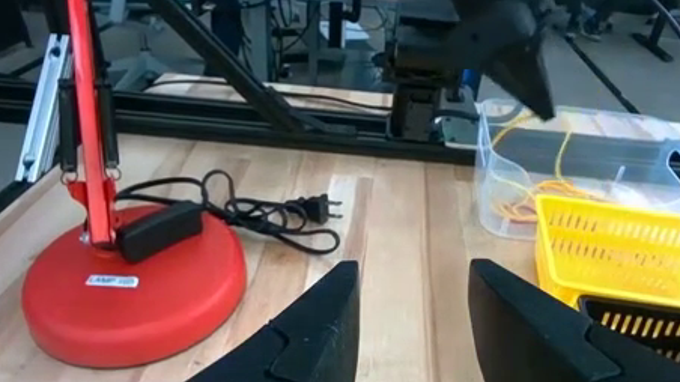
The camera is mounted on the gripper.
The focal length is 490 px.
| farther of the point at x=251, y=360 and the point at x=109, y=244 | the point at x=109, y=244 |
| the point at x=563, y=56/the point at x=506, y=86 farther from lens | the point at x=563, y=56 |
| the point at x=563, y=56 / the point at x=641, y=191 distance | 343.2 centimetres |
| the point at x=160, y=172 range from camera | 51.1 centimetres |
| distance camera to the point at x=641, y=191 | 51.1 centimetres |
